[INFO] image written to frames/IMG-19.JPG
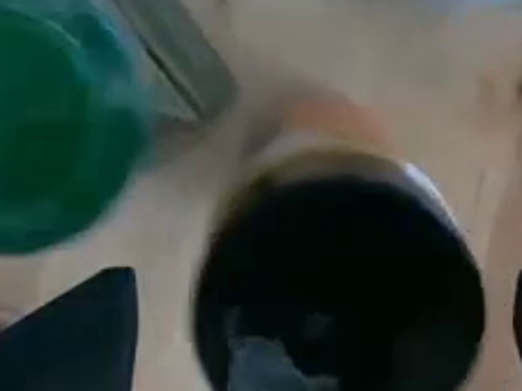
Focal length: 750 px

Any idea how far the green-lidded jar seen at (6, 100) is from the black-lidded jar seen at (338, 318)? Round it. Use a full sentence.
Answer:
In the real scene, the green-lidded jar seen at (6, 100) and the black-lidded jar seen at (338, 318) are separated by 6 cm, point to point.
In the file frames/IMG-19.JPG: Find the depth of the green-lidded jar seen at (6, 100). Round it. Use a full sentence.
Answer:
Seen from the camera, the green-lidded jar seen at (6, 100) lies at a depth of 11 cm.
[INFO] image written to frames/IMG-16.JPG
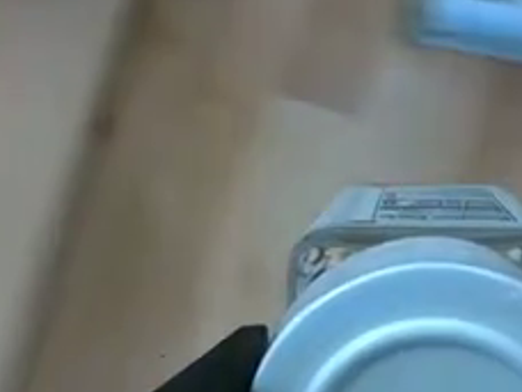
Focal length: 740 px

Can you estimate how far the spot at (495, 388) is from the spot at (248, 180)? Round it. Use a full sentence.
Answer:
Measured point to point, the spot at (248, 180) and the spot at (495, 388) are 28 cm apart.
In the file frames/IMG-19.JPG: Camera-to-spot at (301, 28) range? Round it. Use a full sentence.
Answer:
From the look of it, the spot at (301, 28) is 21 cm from the camera.
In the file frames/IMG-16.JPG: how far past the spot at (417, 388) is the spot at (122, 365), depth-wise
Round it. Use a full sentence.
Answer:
Along the optical axis, the spot at (122, 365) is offset behind the spot at (417, 388) by 26 cm.
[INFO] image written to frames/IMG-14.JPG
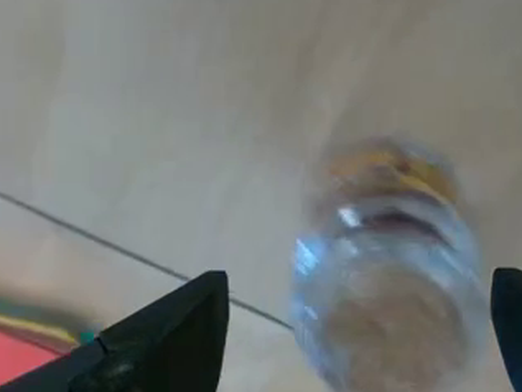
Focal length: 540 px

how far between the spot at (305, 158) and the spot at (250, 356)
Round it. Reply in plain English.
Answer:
Straight-line distance, the spot at (305, 158) to the spot at (250, 356): 13 cm.
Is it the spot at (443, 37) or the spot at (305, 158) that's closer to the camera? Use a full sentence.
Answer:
Comparing how far the spot at (443, 37) and the spot at (305, 158) are from the camera, the nearer is the spot at (443, 37).
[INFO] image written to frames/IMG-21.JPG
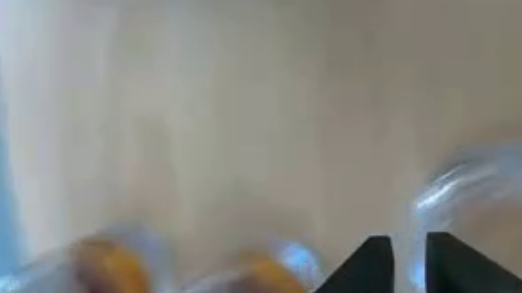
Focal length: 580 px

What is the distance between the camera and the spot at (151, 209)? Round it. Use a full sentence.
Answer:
Seen from the camera, the spot at (151, 209) lies at a depth of 22 cm.
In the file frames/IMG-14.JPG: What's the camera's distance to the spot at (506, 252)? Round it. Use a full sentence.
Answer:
The picture puts the spot at (506, 252) at a depth of 20 cm.
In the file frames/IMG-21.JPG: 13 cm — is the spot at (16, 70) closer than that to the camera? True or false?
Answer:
False
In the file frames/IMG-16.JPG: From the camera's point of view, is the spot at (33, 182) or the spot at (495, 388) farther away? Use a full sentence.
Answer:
Of the spot at (495, 388) and the spot at (33, 182), the one farther from the camera is the spot at (33, 182).
